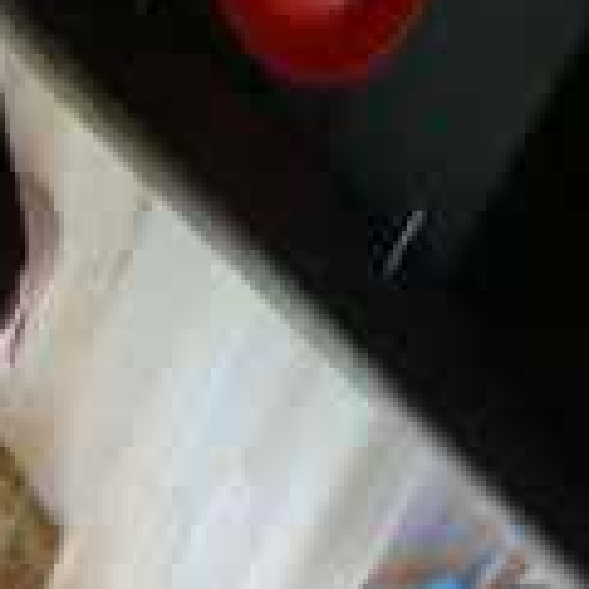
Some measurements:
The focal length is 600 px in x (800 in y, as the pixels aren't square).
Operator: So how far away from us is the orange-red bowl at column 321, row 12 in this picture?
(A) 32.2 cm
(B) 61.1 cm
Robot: A
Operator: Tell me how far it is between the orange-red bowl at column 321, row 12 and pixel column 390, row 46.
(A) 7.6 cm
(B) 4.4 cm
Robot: B
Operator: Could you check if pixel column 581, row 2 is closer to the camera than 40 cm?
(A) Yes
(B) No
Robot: A
